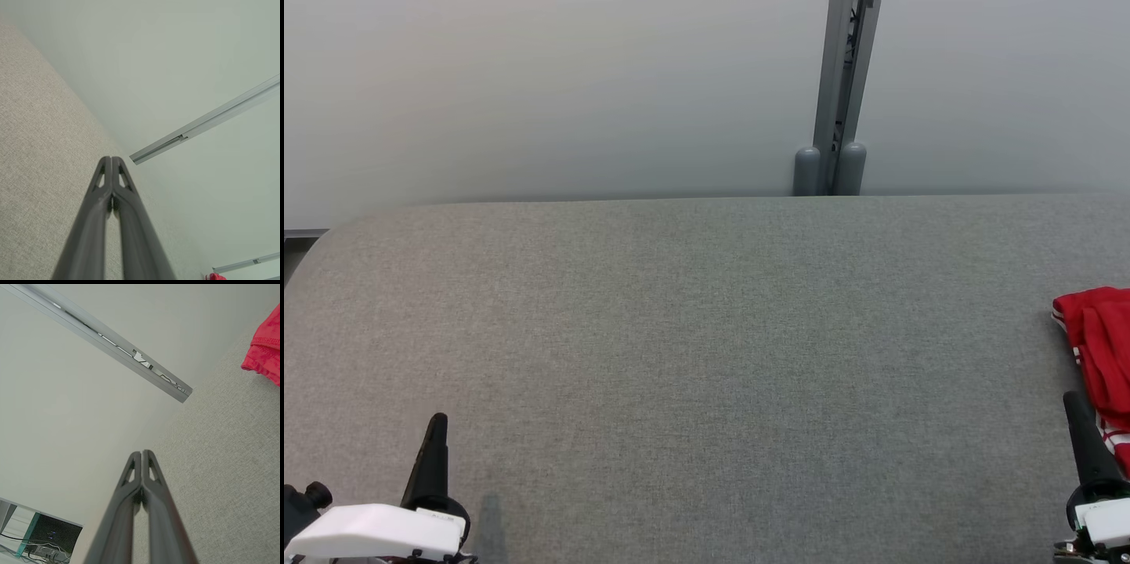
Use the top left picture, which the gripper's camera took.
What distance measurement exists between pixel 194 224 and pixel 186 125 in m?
0.616

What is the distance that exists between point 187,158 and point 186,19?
0.532 metres

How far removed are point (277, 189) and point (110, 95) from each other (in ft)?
2.987

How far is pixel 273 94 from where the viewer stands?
746 mm

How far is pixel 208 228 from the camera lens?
42.99 inches

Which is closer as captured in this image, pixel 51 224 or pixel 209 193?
pixel 51 224

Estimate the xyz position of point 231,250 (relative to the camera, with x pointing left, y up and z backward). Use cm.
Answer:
(-56.7, -68.7, -118.8)

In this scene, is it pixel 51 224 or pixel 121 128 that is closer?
pixel 51 224

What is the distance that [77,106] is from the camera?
0.395 meters

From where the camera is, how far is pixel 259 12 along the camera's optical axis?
2.014 ft

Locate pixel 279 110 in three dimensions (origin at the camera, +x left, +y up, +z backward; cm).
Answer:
(-53.4, 11.1, -77.7)

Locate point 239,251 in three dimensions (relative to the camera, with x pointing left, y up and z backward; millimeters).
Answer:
(-618, -690, -1192)

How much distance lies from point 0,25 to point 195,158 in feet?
2.652

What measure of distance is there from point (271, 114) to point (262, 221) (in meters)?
0.627

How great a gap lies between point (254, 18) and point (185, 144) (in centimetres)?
47.9

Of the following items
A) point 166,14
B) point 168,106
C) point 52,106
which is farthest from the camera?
point 168,106

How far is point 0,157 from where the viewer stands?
6.90 inches

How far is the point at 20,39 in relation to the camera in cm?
34.1

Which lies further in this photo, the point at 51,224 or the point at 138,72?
the point at 138,72

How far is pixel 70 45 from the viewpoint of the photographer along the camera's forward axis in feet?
2.069

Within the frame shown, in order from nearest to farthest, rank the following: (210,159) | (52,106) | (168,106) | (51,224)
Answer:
(51,224) < (52,106) < (168,106) < (210,159)

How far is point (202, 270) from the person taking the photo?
576mm

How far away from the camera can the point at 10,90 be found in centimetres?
23.6
